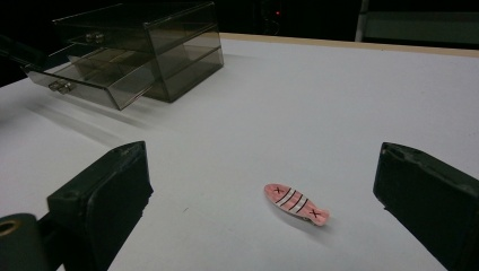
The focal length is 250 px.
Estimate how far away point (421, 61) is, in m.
0.34
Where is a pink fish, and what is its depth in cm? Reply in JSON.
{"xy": [284, 195], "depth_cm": 19.0}
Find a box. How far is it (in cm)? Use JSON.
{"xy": [144, 50], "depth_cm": 30.2}
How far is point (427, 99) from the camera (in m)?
0.27
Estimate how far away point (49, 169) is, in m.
0.26
